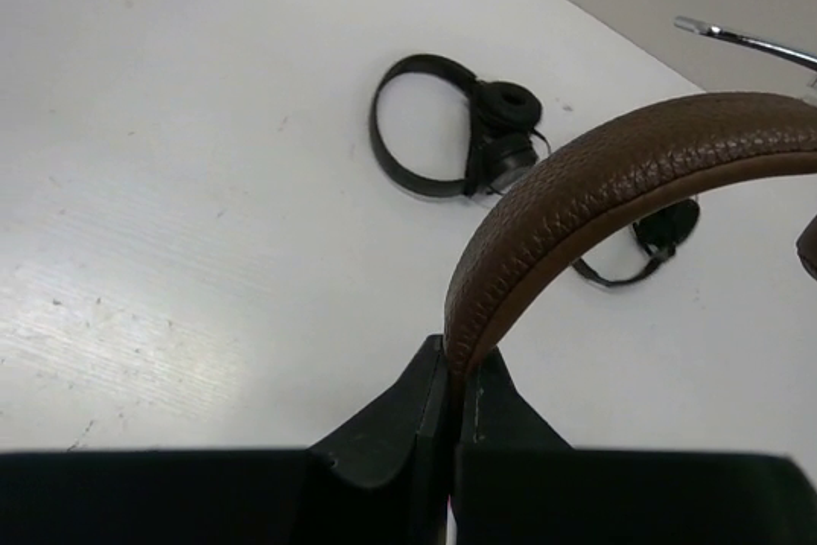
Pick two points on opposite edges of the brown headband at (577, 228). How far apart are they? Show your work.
Physical size ≈ 7.0 cm
Opposite edges: (447, 298), (809, 105)
Apparent size = sqrt((809 - 447)^2 + (298 - 105)^2) = 410 px
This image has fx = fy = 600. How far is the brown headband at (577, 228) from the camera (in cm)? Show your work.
Depth = focal length * physical size / apparent size = 600 * 7.0 / 410 = 10.2 cm
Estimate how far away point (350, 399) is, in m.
0.508
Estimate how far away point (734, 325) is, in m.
0.733
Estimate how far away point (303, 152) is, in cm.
53.5
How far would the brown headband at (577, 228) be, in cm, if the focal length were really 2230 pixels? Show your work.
Depth = focal length * physical size / apparent size = 2230 * 7.0 / 410 = 38.1 cm
